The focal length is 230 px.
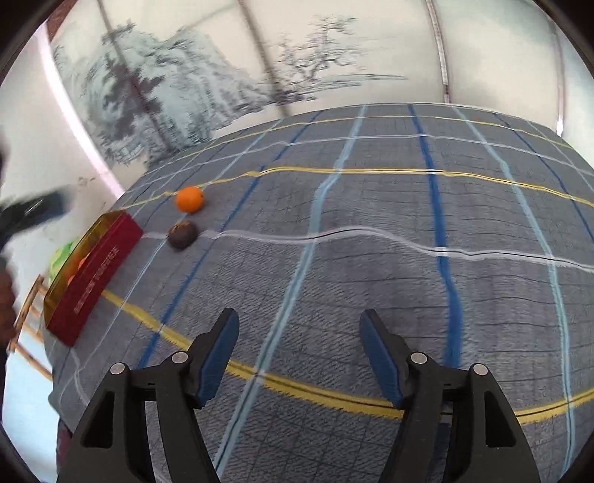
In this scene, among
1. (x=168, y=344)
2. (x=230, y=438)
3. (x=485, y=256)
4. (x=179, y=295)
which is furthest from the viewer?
(x=179, y=295)

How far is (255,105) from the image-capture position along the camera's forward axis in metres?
0.615

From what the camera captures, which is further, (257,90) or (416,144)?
(257,90)

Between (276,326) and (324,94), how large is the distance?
0.650 m

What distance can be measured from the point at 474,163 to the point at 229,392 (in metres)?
0.321

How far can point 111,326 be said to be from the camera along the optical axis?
7.33 inches

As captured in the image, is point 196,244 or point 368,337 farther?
point 196,244

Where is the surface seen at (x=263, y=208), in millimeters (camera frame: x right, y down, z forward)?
(-37, -46, 236)

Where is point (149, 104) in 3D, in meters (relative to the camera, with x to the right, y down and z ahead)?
(-0.569, -0.562, 0.598)

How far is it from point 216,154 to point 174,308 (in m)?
0.400

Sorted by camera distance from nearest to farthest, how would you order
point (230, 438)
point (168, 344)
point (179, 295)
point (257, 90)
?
point (230, 438) < point (168, 344) < point (179, 295) < point (257, 90)

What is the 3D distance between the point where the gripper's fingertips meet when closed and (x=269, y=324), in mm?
26

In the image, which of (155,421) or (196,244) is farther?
(196,244)

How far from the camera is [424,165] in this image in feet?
0.699

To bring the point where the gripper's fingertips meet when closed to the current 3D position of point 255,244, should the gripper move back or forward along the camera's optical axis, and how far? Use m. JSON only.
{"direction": "forward", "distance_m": 0.071}

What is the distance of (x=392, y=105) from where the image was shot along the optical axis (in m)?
0.398

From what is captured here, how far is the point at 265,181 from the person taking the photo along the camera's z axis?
0.910 feet

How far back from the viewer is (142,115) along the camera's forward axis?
63.4cm

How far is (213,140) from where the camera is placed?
59.6cm

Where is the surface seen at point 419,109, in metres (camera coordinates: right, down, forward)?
(0.247, -0.288, 0.350)

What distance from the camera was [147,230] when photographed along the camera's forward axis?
30.7 cm

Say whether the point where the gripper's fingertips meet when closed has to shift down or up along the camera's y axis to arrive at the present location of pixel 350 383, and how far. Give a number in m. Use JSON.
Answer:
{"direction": "down", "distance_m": 0.032}

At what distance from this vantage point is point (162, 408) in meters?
0.046

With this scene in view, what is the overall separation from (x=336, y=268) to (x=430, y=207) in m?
0.100

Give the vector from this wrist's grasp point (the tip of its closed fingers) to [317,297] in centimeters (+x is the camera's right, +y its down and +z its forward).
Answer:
(1.1, -0.7, 1.7)

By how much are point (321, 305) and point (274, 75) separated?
0.686 metres

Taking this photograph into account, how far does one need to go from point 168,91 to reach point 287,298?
85.9 cm
